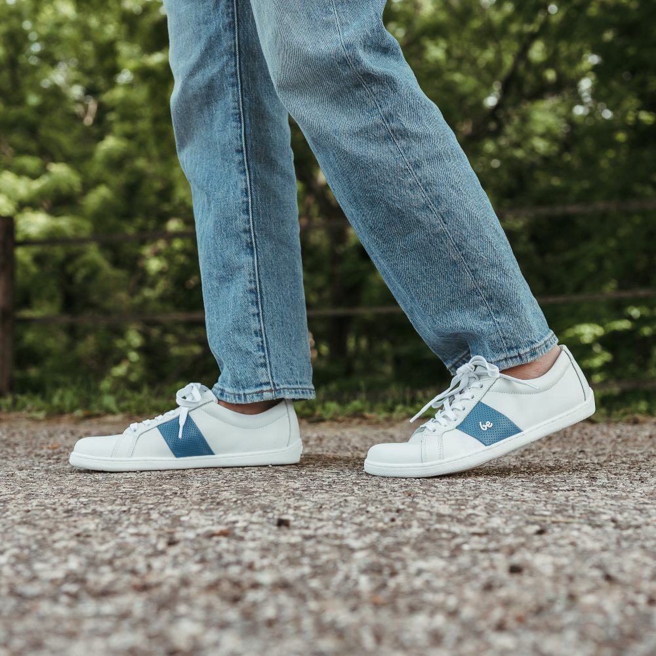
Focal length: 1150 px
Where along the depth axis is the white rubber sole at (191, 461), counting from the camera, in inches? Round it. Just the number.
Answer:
56
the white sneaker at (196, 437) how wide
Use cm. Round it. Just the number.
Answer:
10
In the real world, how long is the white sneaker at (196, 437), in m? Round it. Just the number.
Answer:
0.28
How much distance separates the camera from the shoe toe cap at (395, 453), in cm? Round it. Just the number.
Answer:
131
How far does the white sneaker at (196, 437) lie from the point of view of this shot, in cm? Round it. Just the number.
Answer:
143
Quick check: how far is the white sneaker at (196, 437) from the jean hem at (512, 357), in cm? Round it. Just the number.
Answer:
41
